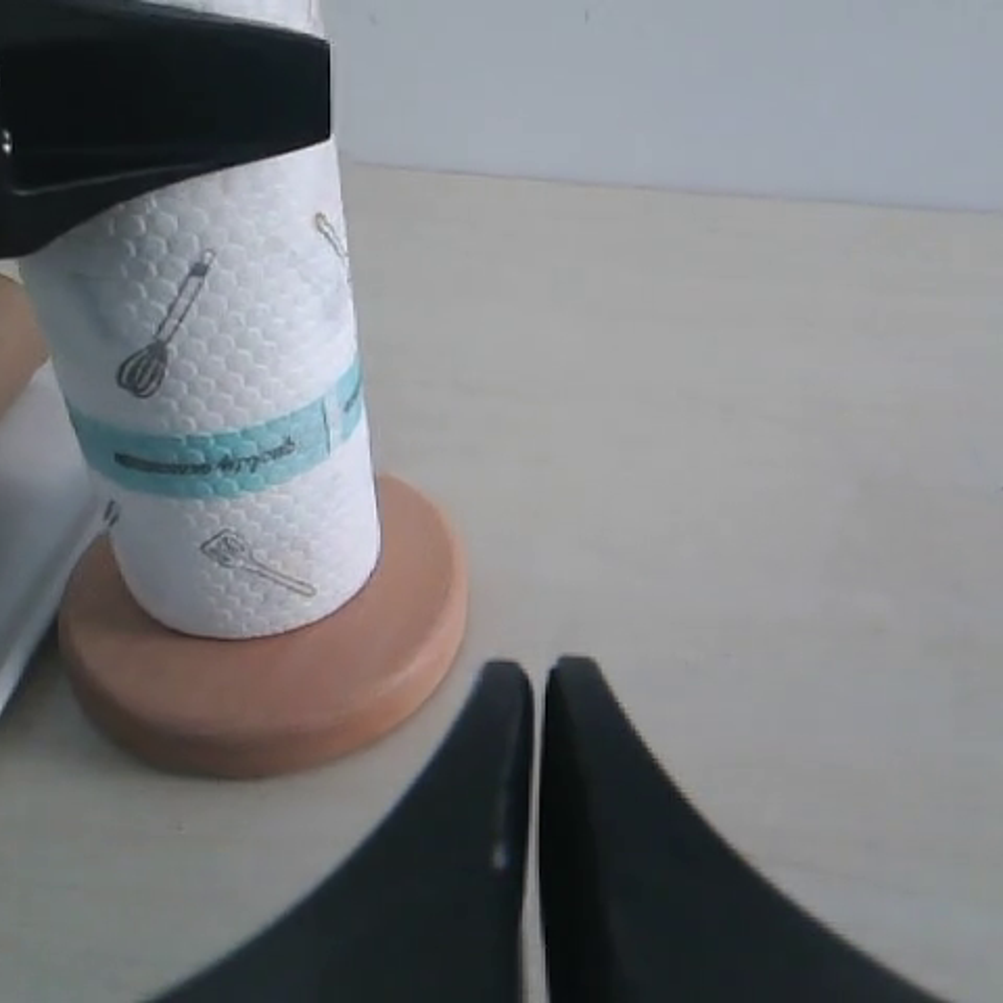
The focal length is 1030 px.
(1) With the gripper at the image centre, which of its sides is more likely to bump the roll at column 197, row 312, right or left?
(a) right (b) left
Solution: (b)
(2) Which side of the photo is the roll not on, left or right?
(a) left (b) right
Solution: (b)
